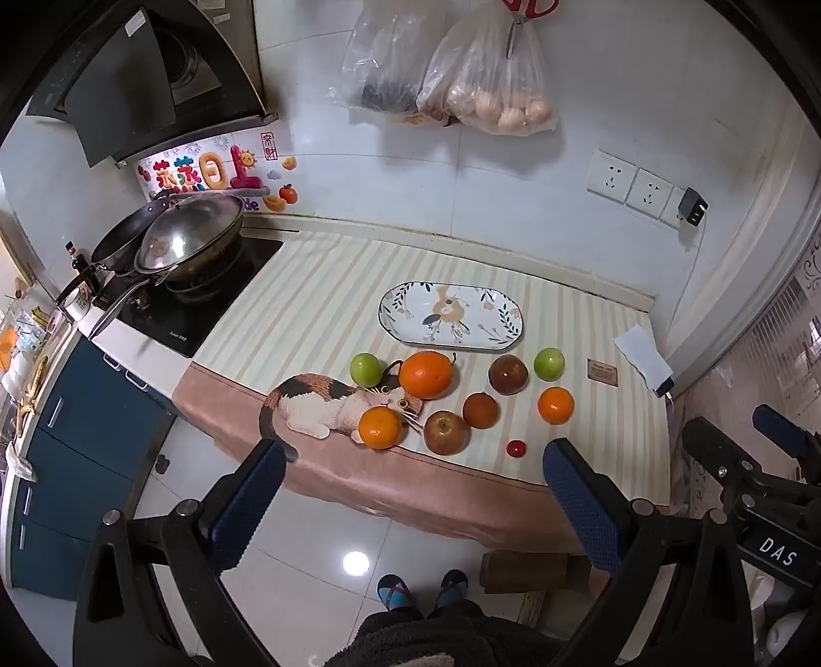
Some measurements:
Query: To pick up the dark brownish fruit at x=480, y=411, how wide is it across? Tell me briefly.
Result: The dark brownish fruit at x=480, y=411: about 5.7 cm.
Query: depth of the green apple at x=548, y=364
Tell me briefly.
Result: 50.4 cm or so.
Query: Could you tell me how far apart the oval patterned plate at x=420, y=313 and the green apple at x=548, y=364 really are? Tell me briefly.
Result: approx 26.2 cm
